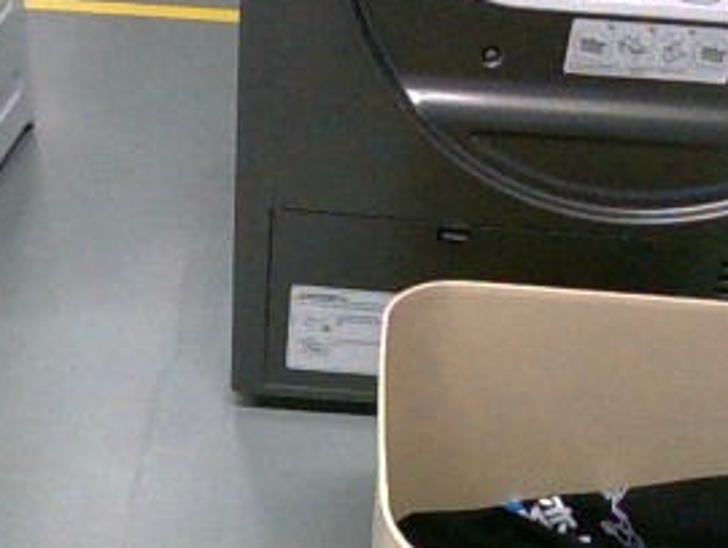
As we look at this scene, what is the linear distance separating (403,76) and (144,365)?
0.389 metres

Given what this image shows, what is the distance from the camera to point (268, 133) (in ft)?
2.671

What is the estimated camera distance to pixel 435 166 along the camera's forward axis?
0.826 meters

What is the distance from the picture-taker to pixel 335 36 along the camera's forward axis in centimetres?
78.2

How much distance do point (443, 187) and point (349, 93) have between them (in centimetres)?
10.4

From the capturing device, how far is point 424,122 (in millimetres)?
811

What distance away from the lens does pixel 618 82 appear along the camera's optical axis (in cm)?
80.9

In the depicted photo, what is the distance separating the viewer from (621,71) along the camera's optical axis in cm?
80.6

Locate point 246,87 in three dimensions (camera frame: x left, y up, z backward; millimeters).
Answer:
(88, 137, -800)

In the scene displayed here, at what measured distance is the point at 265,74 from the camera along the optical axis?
2.604 feet

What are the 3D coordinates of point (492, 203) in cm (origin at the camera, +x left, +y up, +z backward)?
(-9.8, 5.3, -84.0)

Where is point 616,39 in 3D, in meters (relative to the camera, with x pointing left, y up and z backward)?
(-0.181, 0.169, -0.797)

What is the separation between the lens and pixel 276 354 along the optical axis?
91.0 cm

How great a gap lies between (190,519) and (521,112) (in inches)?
15.72

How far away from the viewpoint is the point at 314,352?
2.979ft
